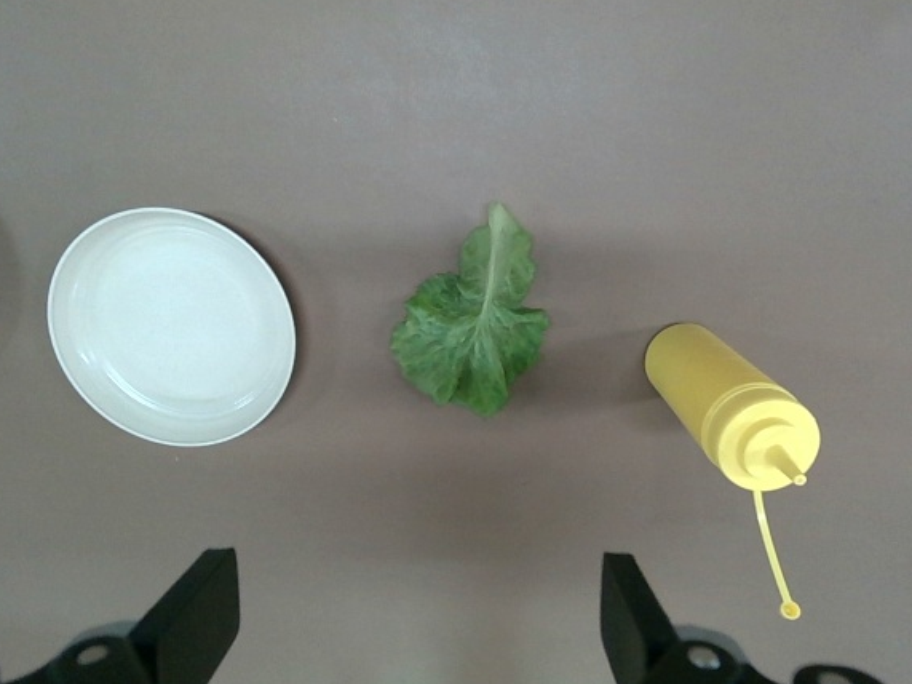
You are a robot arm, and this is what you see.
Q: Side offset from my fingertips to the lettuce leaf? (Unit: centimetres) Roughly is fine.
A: 2cm to the right
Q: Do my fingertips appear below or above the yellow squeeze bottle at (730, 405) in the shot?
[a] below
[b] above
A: a
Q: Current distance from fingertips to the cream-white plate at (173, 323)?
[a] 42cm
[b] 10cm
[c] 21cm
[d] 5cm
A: a
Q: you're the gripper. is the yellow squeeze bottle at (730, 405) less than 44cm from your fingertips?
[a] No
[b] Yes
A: b
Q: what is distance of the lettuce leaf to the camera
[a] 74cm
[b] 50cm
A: b
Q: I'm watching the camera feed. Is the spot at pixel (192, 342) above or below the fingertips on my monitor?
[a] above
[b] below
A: a
